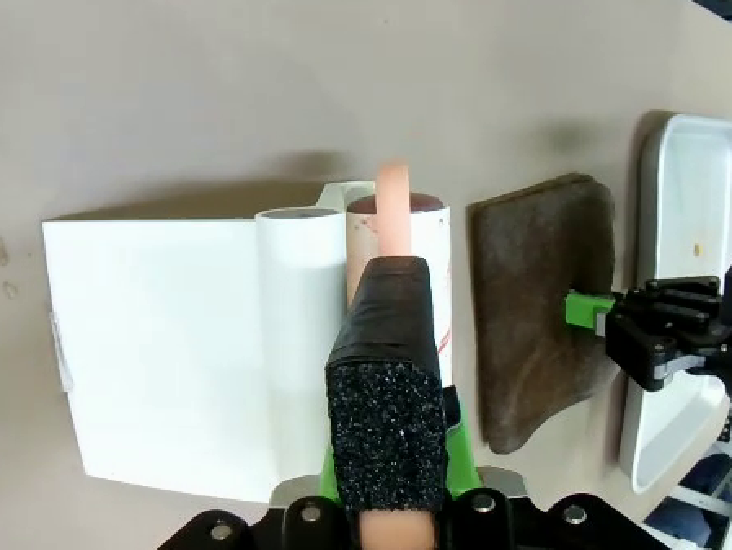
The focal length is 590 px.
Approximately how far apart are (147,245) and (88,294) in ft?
0.104

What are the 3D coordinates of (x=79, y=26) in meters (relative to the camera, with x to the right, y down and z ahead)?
(-0.104, -0.090, 0.185)

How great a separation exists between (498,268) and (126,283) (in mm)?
220

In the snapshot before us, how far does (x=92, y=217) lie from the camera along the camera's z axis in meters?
0.203

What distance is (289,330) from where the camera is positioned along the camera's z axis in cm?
16.7

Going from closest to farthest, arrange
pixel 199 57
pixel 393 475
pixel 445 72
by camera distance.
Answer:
pixel 393 475 < pixel 199 57 < pixel 445 72

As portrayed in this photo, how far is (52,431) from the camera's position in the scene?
20.4 cm

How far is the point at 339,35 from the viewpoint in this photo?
0.256 metres

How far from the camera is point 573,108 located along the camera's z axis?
384 mm

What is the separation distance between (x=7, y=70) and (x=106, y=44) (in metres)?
0.039

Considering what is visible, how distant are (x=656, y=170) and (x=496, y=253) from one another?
0.200 meters

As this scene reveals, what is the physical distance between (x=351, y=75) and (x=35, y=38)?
14.3 centimetres

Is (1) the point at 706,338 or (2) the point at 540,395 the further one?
(2) the point at 540,395

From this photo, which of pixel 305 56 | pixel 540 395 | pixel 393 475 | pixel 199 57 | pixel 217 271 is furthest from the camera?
pixel 540 395

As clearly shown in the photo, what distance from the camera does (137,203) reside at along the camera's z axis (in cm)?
21.3

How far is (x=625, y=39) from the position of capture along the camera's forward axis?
42.3cm

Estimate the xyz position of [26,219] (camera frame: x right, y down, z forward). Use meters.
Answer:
(-0.121, -0.019, 0.187)

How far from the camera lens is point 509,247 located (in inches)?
13.61

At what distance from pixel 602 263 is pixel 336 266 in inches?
12.29

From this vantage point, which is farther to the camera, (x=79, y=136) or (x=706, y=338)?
(x=706, y=338)

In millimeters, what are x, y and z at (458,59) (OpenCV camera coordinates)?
(52, -117, 307)

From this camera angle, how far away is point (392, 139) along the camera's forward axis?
0.286m

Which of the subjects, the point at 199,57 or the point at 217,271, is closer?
the point at 217,271
